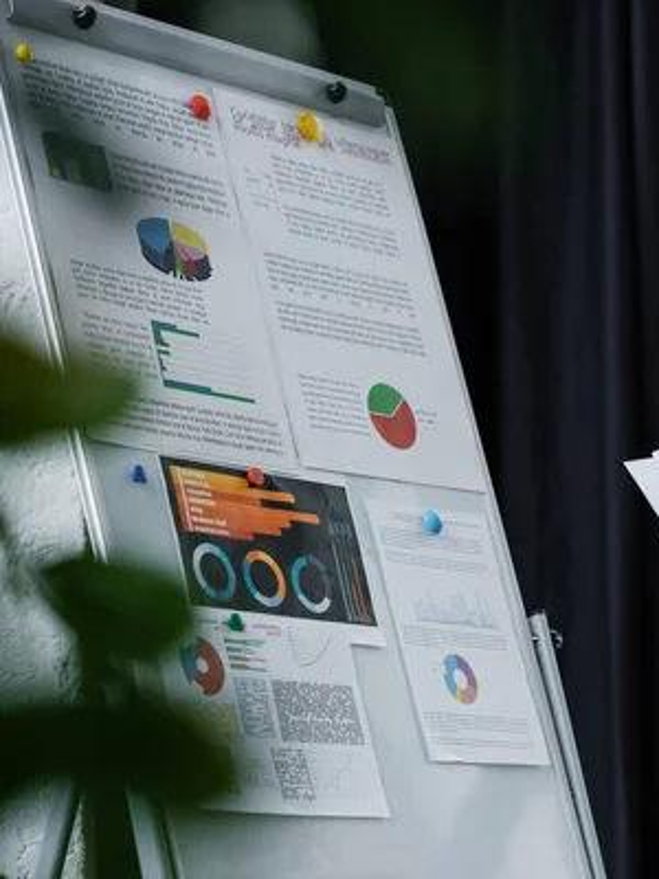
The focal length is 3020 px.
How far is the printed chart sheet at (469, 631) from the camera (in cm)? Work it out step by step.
Endpoints: (426, 508), (489, 764)
Real span ~ 27.9 cm
Span in the image = sqrt((489 - 426)**2 + (764 - 508)**2) = 264 px
Depth = focal length * real span / span in the image = 3020 * 27.9 / 264 = 319.2 cm
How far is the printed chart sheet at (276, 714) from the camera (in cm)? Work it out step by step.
Endpoints: (203, 609), (389, 817)
Real span ~ 27.7 cm
Span in the image = sqrt((389 - 203)**2 + (817 - 609)**2) = 279 px
Depth = focal length * real span / span in the image = 3020 * 27.7 / 279 = 299.8 cm
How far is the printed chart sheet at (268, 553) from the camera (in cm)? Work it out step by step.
Endpoints: (162, 457), (377, 625)
Real span ~ 27.6 cm
Span in the image = sqrt((377 - 162)**2 + (625 - 457)**2) = 273 px
Depth = focal length * real span / span in the image = 3020 * 27.6 / 273 = 305.3 cm
